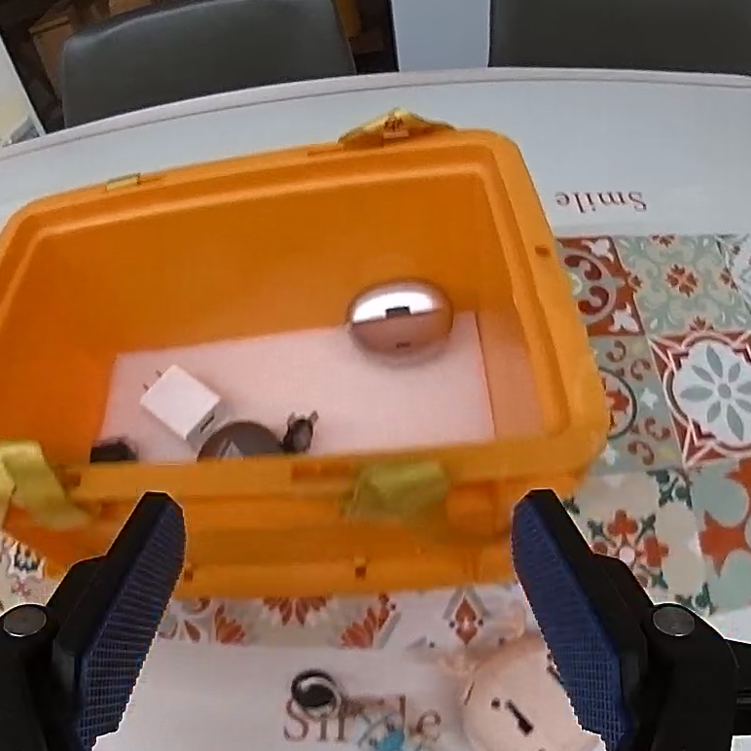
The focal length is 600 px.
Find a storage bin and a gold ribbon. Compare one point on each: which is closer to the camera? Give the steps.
Storage bin: at (254, 245), depth ~ 33.7 cm
Gold ribbon: at (17, 474), depth ~ 19.5 cm
Compare the depths: 19.5 < 33.7
Closer: gold ribbon
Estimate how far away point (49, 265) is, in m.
0.330
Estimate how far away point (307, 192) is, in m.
0.309
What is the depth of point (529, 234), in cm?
24.6
